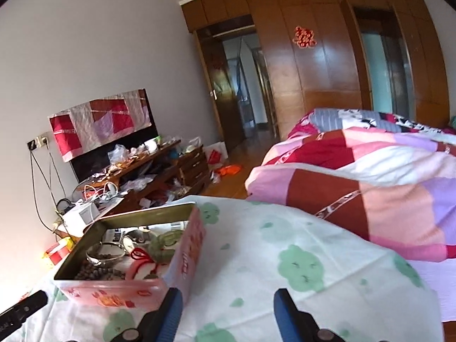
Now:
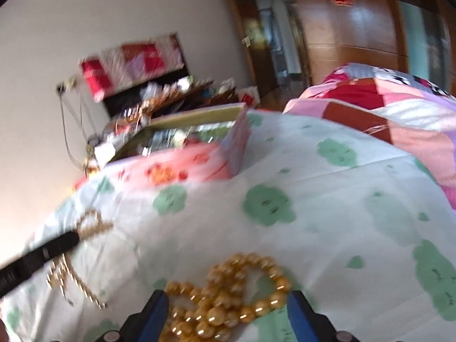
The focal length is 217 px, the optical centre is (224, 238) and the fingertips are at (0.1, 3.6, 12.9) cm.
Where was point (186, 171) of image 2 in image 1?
[132, 301]
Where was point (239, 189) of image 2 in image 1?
[188, 329]
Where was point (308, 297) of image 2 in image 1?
out of view
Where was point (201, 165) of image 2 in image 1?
[146, 297]
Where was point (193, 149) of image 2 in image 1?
[135, 282]
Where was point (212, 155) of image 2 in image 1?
[154, 291]
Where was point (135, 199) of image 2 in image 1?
[88, 320]
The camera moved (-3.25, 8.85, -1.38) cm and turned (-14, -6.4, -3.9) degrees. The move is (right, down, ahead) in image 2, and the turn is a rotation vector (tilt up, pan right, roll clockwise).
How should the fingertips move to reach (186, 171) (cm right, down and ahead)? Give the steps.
In image 1: (132, 301)
Lens distortion: too large to triangulate
Depth by eye ≈ 25.1 cm
Right of the camera ≈ -4.6 cm
Down from the camera ≈ -8.1 cm
Offset = (right, down, depth) - fingertips = (-4.6, -8.1, 25.1) - (0.1, 3.6, 12.9) = (-4.7, -11.7, 12.2) cm
Between the fingers? no
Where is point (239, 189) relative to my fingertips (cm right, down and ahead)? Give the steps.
In image 1: (188, 329)
Lens distortion: too large to triangulate
Depth by eye ≈ 22.6 cm
Right of the camera = (x - centre x) * depth / focal length = (239 - 224) * 22.6 / 217 = 1.6 cm
Down from the camera = (y - centre y) * depth / focal length = (189 - 238) * 22.6 / 217 = -5.1 cm
Offset = (right, down, depth) - fingertips = (1.6, -5.1, 22.6) - (0.1, 3.6, 12.9) = (1.5, -8.7, 9.7) cm
Between the fingers? no
